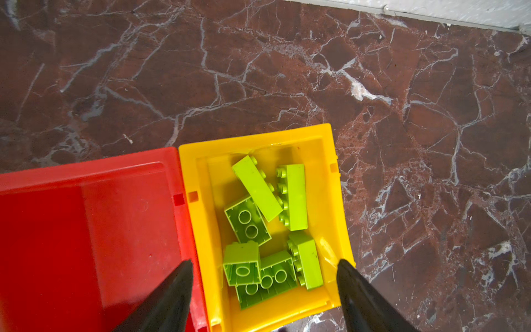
Query: Determine which of the red open-top plastic bin at (x=96, y=235) and the small lime green lego at (x=251, y=176) is closer to the gripper's fingertips and name it.
Result: the small lime green lego
Query: With the end yellow container at (x=316, y=141) as the goal, is the required motion of the red open-top plastic bin at (x=96, y=235) to the left or to the right in the image?
Result: right
Query: Could you check if the small lime green brick at (x=301, y=243) is to the left or right of the red open-top plastic bin at (x=96, y=235) in this image?
Result: right
Query: Does the small lime green brick at (x=301, y=243) need to move down or up in the image so that it reaches the end yellow container at (x=316, y=141)?
Result: up
Query: Does 4.7 centimeters of forward motion overshoot the end yellow container at (x=316, y=141), in terms of where the gripper's fingertips end up?
Result: no
